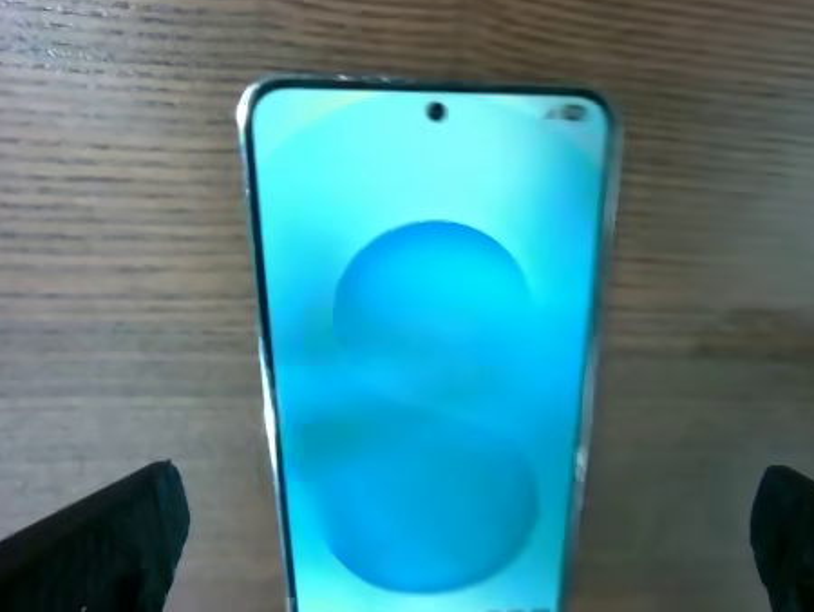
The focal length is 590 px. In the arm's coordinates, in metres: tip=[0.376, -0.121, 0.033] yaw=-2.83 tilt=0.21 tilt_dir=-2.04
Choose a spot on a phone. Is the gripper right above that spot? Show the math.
Phone: at (431, 189)
Going straight down, the gripper lands at: (450, 395)
Offset right in the picture ≈ -0.005 m
Offset up in the picture ≈ 0.045 m
Picture right, in the arm's axes = (cos(yaw), sin(yaw)) = (cos(-2.83), sin(-2.83)) = (-0.952, -0.307)
Picture up, in the arm's axes = (-sin(yaw), cos(yaw)) = (0.307, -0.952)
Move = offset right * picture right + offset up * picture up = -0.005 * (-0.952, -0.307) + 0.045 * (0.307, -0.952) = (0.019, -0.041) m
Target = tip + move = (0.376, -0.121) + (0.019, -0.041) = (0.395, -0.162) m
Length of the move = sqrt(0.019^2 + (-0.041)^2) = 0.045 m
Lined up (within 0.02 m)? 0.045 >= 0.02, so no
